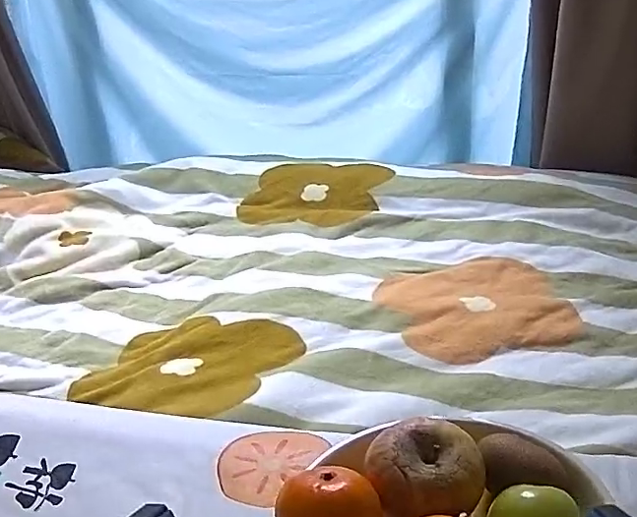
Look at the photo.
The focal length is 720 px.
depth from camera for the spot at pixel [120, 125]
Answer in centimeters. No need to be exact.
Roughly 184 cm.

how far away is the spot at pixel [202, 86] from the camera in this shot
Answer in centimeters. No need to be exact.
Roughly 177 cm.

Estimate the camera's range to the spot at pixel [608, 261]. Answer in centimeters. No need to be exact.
Roughly 110 cm.

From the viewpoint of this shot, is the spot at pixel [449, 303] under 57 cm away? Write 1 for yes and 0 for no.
0

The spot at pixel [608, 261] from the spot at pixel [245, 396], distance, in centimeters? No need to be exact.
Roughly 62 cm.

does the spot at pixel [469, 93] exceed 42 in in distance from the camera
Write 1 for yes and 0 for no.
1

